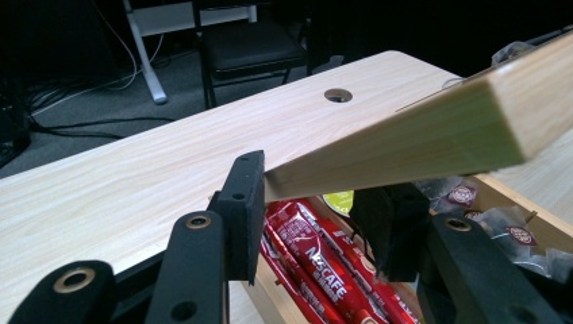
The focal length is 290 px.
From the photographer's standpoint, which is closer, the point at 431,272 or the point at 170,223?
the point at 431,272

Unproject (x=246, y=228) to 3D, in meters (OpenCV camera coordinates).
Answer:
(-0.011, 0.018, 0.078)

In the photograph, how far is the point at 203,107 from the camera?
1.62 meters

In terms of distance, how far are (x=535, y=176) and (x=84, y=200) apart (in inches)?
21.99

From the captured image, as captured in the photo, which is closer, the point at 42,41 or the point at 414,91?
the point at 414,91

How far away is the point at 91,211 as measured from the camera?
328 millimetres

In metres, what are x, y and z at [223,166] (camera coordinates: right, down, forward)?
(-0.082, 0.006, 0.383)

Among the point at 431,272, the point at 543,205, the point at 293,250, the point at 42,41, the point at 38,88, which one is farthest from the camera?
the point at 38,88

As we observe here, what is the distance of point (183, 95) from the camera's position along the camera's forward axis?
1715mm

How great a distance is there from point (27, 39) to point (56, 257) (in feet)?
5.47

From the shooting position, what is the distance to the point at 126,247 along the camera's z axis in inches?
11.65

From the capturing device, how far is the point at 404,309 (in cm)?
19.0

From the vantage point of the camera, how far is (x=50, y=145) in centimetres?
136.4

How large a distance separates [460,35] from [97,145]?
5.313ft

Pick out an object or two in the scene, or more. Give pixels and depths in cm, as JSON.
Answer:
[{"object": "red sticks", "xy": [318, 263], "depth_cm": 20.0}]

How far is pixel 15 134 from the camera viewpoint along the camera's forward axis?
1.28m

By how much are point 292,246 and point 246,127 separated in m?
0.27

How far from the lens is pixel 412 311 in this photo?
18.9 centimetres
